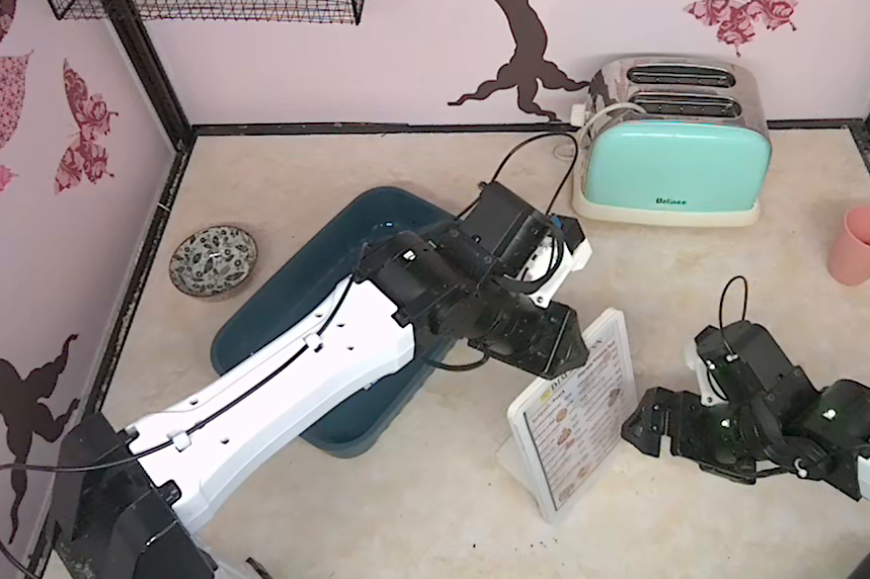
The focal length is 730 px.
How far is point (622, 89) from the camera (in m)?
1.064
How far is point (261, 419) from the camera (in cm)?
44.8
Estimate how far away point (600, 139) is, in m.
1.007
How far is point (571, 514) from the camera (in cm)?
84.0
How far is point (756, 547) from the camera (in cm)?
82.4
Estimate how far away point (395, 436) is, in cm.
90.1
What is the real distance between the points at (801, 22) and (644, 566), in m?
0.830
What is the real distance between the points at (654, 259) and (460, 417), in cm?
36.2
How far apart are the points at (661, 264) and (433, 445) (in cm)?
41.2
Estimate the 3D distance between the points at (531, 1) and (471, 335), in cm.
65.2
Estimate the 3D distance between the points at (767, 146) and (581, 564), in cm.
57.8
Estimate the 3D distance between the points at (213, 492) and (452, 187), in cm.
75.4
